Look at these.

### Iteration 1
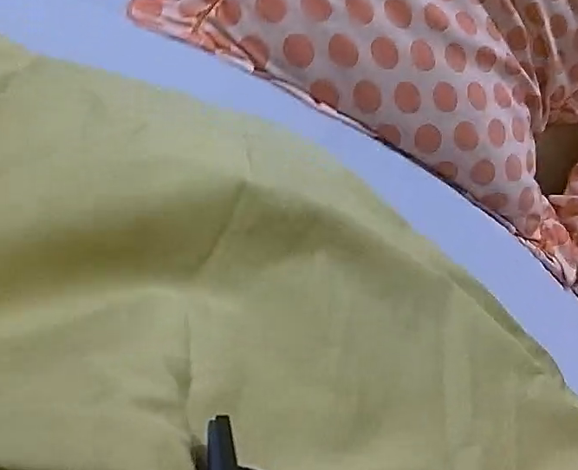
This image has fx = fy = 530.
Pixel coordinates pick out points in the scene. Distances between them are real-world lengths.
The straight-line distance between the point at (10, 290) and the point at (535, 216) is 0.55 m.

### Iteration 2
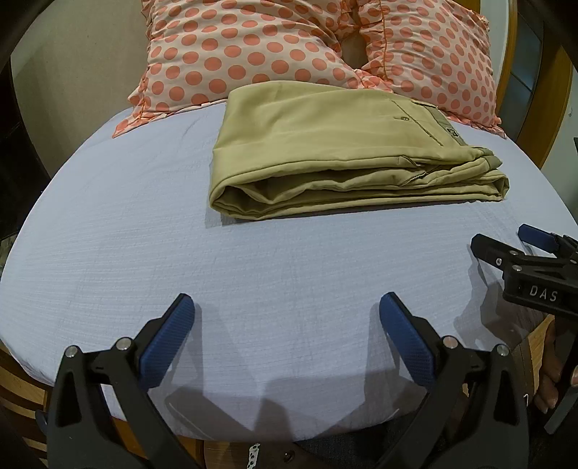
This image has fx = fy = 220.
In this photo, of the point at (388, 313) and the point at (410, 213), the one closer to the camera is the point at (388, 313).
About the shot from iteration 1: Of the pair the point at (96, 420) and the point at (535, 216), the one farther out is the point at (535, 216).
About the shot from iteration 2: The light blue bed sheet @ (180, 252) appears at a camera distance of 0.13 m.
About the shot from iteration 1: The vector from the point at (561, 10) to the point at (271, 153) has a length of 0.46 m.
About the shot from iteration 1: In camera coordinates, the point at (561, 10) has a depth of 0.51 m.
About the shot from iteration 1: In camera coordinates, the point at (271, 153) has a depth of 0.26 m.
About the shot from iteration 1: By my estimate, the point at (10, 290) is 0.13 m from the camera.
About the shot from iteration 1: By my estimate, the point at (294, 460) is 0.16 m from the camera.
